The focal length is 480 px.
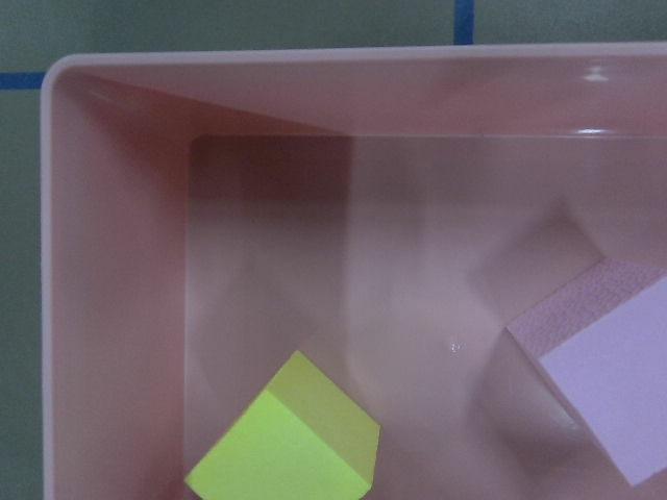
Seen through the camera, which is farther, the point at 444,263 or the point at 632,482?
the point at 444,263

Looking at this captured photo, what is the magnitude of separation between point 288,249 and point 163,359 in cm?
9.1

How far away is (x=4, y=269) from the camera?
11.88 inches

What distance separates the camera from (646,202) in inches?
9.44

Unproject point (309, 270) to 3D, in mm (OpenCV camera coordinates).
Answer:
(-14, 12, 268)

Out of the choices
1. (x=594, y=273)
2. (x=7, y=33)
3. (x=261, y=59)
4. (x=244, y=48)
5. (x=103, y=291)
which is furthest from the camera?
(x=7, y=33)

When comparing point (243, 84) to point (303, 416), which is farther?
point (303, 416)

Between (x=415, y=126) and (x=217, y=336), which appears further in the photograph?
(x=217, y=336)

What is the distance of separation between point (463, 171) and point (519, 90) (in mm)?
72

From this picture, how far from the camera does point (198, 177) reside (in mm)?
275

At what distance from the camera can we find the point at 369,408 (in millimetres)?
268

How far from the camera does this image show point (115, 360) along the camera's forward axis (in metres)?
0.221

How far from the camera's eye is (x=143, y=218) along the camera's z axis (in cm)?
23.8

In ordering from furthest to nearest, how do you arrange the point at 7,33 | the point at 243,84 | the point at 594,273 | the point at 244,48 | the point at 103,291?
1. the point at 7,33
2. the point at 244,48
3. the point at 594,273
4. the point at 103,291
5. the point at 243,84

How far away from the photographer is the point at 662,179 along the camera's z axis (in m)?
0.238

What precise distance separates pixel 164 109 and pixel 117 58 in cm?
5.5

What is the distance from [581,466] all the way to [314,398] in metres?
0.146

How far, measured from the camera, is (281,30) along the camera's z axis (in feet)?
0.870

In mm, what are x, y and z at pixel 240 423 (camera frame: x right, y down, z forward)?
(-42, 78, 215)

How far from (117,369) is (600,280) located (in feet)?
0.750

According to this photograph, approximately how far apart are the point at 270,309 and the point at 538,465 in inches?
6.57

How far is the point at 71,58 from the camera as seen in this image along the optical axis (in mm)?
176

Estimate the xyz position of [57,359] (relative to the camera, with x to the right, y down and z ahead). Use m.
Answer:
(-0.108, 0.044, 0.187)
